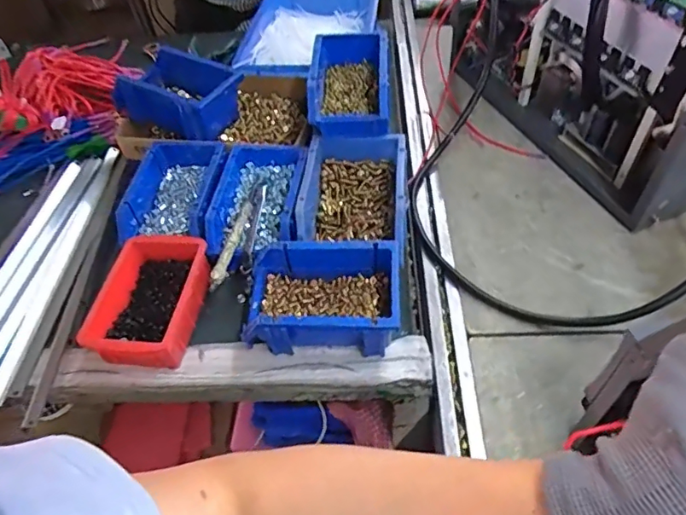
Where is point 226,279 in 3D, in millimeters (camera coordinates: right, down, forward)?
(-136, 25, 601)

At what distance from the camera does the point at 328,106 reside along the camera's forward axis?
68.8cm

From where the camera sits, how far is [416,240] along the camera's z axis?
0.656 m

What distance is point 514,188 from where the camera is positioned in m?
0.718

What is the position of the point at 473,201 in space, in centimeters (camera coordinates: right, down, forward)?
(18.1, -7.8, 71.5)

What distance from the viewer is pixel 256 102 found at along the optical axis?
775 millimetres

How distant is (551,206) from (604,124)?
0.133 metres

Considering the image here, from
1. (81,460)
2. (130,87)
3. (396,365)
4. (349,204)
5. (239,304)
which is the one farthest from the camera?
(130,87)

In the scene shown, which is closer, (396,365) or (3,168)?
(396,365)

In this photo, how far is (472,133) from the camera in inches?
31.00

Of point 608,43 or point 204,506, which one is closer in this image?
point 204,506

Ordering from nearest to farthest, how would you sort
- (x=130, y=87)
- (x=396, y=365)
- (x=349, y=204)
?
1. (x=396, y=365)
2. (x=349, y=204)
3. (x=130, y=87)

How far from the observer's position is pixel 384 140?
0.659 metres

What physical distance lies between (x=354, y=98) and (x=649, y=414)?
57.7cm

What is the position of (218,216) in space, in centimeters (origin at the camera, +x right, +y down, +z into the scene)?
(-14.8, -4.8, 61.2)

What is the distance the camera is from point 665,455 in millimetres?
194

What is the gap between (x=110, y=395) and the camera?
0.546 metres

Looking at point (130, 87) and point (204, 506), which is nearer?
point (204, 506)

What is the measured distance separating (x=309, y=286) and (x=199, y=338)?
0.133 meters

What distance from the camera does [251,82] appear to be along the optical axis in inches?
30.49

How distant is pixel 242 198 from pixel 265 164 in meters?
0.059

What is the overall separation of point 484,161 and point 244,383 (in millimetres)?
471

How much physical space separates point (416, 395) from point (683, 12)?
0.486 metres
